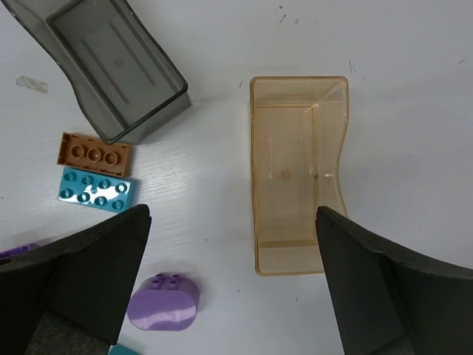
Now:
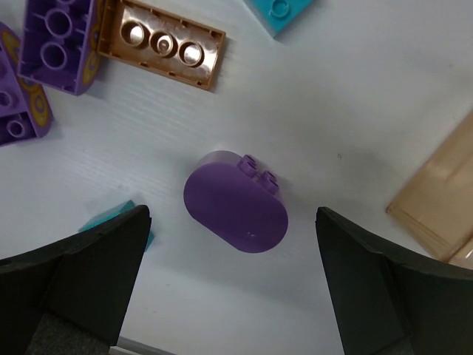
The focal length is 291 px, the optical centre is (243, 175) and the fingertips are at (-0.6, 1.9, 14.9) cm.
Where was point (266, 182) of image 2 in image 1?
[169, 285]
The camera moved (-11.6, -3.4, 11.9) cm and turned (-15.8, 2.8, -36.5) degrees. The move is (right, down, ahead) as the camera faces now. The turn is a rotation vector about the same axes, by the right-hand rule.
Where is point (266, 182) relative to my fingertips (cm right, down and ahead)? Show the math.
In image 1: (169, 285)
Lens distortion: small
Without the rotation = (169, 285) rotated by (15.8, -2.8, 36.5) degrees = (132, 139)
Parallax in x = 132 − 266 = -134 px
Pixels from centre = 132 − 243 = -111 px
Depth = (focal length × move right − pixels from centre × move ahead) / parallax = (291 × (-11.6) − (-111) × 11.9) / (-134) = (-3375.6 − (-1320.9)) / (-134) = -2054.7 / (-134) = 15.3 cm
Right of the camera = (x − centre x) × depth / focal length = (266 − 243) × 15.3 / 291 = 1.2 cm
Down from the camera = (y − centre y) × depth / focal length = (182 − 175) × 15.3 / 291 = 0.4 cm
From the fingertips = (right, down, depth) − fingertips = (1.2, 0.4, 15.3) − (-0.6, 1.9, 14.9) = (1.8, -1.5, 0.4) cm
If I closed now, would that point be between the fingertips? maybe
